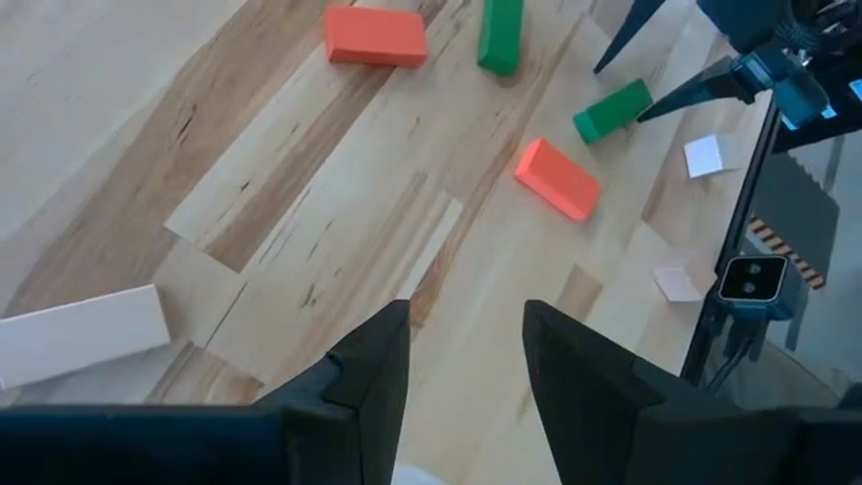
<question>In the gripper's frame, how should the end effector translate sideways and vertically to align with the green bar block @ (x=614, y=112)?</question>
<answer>0.131 m right, 0.038 m up</answer>
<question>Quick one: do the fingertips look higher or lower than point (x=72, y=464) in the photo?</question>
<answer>Higher</answer>
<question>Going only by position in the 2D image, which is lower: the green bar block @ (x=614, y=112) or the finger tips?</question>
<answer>The finger tips</answer>
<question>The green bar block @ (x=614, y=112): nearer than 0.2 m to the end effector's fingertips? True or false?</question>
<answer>False</answer>
